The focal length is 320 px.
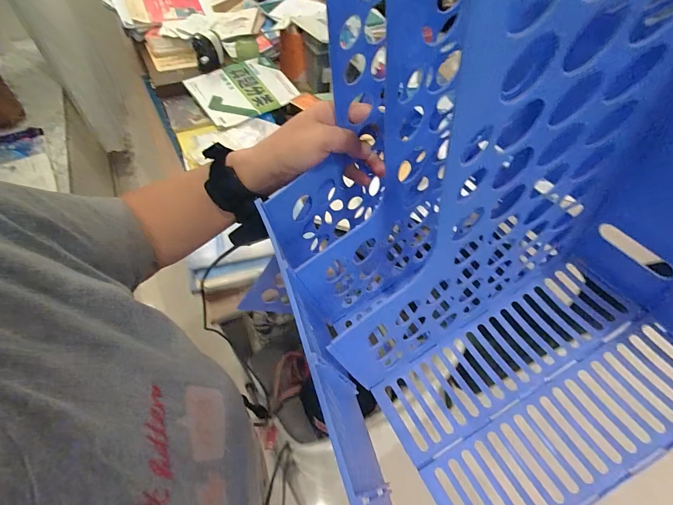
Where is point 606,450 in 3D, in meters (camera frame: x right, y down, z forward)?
(0.214, 0.157, 0.258)

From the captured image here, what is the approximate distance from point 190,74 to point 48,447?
43.71 inches

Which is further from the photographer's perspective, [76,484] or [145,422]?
[145,422]

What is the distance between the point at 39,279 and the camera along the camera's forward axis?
0.191 meters

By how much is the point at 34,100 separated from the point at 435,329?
201.8cm

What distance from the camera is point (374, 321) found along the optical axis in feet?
1.093

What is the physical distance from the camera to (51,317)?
0.608 feet

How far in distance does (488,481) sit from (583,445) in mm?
82

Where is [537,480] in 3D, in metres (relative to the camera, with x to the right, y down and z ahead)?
(0.162, 0.183, 0.262)

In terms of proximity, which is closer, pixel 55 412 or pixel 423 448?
pixel 55 412

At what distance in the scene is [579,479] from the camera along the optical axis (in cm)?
25.5

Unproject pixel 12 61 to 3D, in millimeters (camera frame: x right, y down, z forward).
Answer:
(-1365, -804, 1369)

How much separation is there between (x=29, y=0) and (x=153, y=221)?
1.558 metres

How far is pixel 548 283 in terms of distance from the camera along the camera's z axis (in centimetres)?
32.7

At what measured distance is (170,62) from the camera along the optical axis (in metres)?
1.014

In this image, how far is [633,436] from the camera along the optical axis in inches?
10.11

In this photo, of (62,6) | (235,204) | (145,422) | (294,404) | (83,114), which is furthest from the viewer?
(83,114)

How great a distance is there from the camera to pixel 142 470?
183 millimetres

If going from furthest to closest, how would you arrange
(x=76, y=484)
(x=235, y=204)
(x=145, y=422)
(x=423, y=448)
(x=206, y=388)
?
(x=235, y=204)
(x=423, y=448)
(x=206, y=388)
(x=145, y=422)
(x=76, y=484)

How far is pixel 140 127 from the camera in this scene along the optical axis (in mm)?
1614

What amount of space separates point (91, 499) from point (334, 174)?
29.0 centimetres

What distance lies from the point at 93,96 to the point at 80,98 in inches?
2.50
